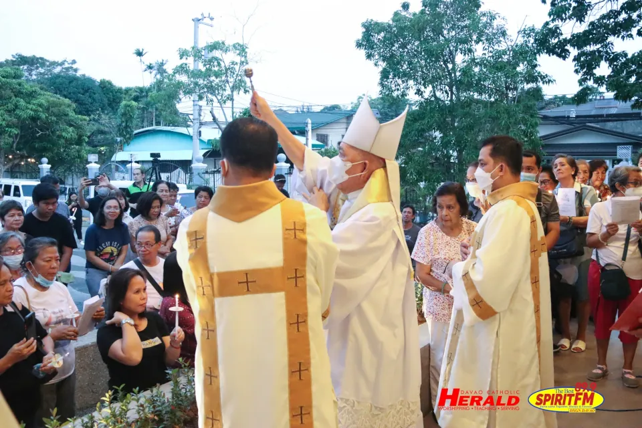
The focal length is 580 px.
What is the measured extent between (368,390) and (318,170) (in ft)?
4.14

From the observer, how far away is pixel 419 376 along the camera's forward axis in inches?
122

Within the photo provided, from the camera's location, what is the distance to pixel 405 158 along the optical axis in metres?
11.2

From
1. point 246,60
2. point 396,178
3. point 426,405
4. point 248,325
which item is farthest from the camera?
point 246,60

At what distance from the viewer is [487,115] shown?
10.6 m

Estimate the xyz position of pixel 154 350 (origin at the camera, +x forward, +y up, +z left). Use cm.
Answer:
(346, -81, 99)

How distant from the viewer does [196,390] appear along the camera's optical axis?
2375mm

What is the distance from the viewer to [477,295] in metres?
3.30

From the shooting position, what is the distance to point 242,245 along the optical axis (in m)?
2.25

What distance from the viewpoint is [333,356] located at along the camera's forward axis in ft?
9.98

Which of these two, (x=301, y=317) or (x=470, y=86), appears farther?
(x=470, y=86)

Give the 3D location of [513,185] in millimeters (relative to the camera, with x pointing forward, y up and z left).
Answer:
(3473, 169, -1145)

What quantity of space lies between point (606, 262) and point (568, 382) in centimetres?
109

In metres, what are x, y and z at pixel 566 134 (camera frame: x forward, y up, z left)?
(17.30, 2.37, -7.27)

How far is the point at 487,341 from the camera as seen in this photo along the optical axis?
3.40 metres

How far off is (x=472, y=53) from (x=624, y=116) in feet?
30.8

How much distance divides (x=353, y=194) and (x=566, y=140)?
53.2 feet

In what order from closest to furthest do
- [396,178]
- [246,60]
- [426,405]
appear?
[396,178] → [426,405] → [246,60]

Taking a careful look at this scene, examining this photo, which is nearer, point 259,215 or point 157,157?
point 259,215

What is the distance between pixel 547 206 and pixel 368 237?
269 cm

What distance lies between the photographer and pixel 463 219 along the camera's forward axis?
420 centimetres

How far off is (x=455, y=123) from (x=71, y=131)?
18.3 meters
